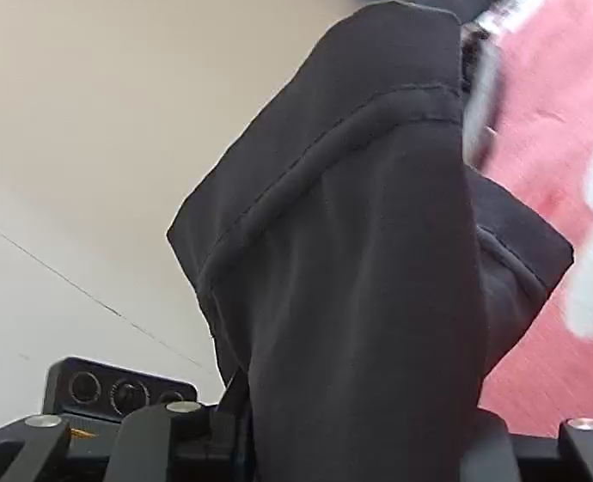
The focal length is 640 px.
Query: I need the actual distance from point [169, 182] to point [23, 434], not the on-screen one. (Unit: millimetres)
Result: 1511
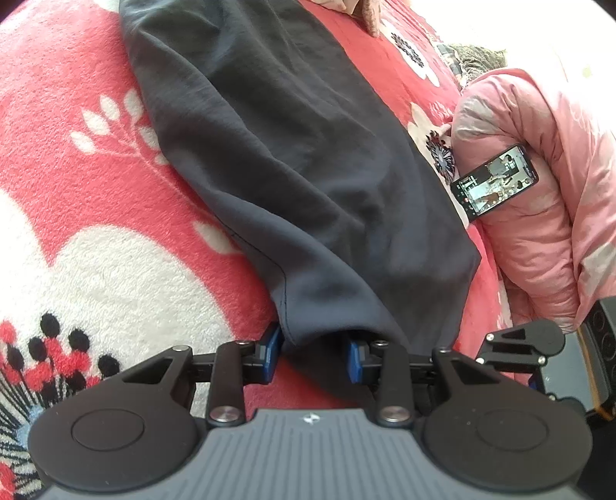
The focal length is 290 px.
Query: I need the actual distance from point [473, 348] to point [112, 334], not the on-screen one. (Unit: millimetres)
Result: 442
